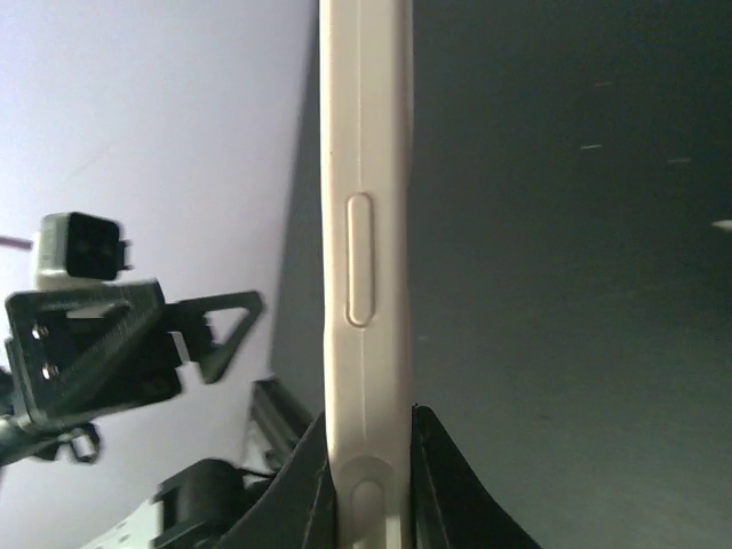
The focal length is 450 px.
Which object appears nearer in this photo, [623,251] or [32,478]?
[623,251]

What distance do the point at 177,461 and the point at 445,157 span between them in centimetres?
66.5

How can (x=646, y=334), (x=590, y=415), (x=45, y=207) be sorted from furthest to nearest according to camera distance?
(x=45, y=207)
(x=590, y=415)
(x=646, y=334)

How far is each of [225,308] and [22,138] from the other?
0.497 m

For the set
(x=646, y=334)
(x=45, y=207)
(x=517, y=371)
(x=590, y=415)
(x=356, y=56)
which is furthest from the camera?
(x=45, y=207)

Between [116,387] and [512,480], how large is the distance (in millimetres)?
237

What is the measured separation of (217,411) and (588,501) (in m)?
0.654

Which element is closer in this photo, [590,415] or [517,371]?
[590,415]

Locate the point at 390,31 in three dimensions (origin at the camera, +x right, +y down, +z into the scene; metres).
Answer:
(0.004, -0.033, 0.060)

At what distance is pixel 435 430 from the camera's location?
0.079 meters

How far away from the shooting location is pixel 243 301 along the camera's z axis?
1.022 ft

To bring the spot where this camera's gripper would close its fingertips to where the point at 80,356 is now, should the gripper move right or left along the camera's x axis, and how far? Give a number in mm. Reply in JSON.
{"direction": "left", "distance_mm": 149}

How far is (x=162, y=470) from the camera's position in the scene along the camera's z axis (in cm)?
72.3

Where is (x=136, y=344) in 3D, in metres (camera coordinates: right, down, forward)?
(-0.113, 0.035, 0.224)

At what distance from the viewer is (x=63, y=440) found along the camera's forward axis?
0.295m

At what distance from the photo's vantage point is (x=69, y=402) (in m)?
0.217

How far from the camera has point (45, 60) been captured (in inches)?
23.43

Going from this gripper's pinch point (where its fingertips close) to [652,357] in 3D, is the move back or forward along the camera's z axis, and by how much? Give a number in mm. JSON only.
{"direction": "forward", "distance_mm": 98}

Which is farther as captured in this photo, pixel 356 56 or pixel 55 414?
pixel 55 414

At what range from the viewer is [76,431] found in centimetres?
28.7

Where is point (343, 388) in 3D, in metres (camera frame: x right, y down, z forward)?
(-0.003, 0.016, 0.066)

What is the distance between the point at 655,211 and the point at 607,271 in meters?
0.034

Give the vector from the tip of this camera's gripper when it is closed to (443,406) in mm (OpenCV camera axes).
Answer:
(55, 59, 221)

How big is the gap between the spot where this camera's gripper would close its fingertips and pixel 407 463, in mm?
28

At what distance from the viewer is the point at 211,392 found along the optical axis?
0.744 m

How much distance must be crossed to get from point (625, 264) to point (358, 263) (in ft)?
0.629

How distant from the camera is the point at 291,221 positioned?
0.678 meters
